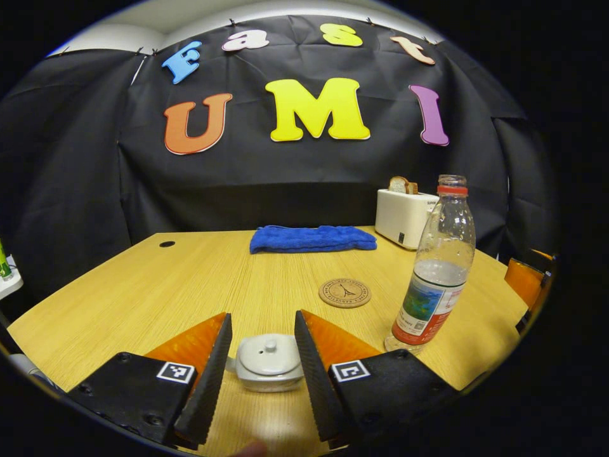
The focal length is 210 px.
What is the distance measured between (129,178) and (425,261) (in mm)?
982

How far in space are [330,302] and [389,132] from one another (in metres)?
0.632

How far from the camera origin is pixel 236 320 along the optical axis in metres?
0.237

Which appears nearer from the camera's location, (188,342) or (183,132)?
(188,342)

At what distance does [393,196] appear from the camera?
526 mm

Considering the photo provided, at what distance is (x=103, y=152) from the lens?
464 mm

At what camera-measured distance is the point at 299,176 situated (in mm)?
627

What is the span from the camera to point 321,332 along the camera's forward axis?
10.8 cm

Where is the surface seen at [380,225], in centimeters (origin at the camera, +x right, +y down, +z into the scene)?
(24.3, -1.1, 61.3)

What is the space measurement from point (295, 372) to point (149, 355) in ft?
0.285

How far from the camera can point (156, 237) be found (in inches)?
22.89

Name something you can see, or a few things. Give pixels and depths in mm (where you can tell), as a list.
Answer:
- round cork coaster [344, 293]: 309 mm
- wooden table [165, 292]: 275 mm
- white toaster [403, 216]: 495 mm
- small white teapot [267, 363]: 98 mm
- clear water bottle [434, 273]
- folded blue towel [311, 239]: 518 mm

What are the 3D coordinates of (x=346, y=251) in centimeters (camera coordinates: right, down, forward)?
(10.6, 6.5, 50.0)

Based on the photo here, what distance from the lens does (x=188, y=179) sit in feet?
2.024

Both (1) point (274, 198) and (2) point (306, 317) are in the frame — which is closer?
(2) point (306, 317)

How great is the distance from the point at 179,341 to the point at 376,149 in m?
0.710

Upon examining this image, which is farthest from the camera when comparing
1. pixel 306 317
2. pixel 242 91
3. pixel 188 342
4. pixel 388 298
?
pixel 242 91

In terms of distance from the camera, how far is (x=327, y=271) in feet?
1.283
